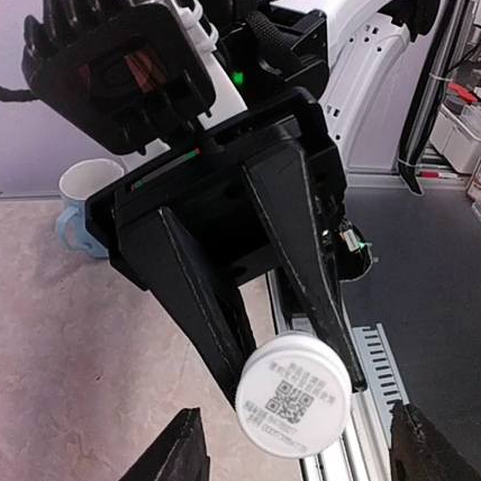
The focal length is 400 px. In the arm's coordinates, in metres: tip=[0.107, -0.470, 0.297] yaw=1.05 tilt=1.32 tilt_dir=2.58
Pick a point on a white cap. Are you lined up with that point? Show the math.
White cap: at (293, 401)
Going straight down, the gripper lands at: (298, 425)
Gap right in the picture ≈ -0.004 m
Gap up in the picture ≈ -0.002 m
Picture right, in the arm's axes = (cos(yaw), sin(yaw)) = (cos(1.05), sin(1.05)) = (0.498, 0.867)
Picture up, in the arm's axes = (-sin(yaw), cos(yaw)) = (-0.867, 0.498)
Move = gap right · picture right + gap up · picture up = -0.004 · (0.498, 0.867) + (-0.002) · (-0.867, 0.498) = (0.000, -0.004) m
Target = tip + move = (0.107, -0.470) + (0.000, -0.004) = (0.107, -0.474) m
Distance to move = √(0.000² + (-0.004)²) = 0.004 m
Lined up (within 0.02 m)? 0.004 < 0.02, so yes
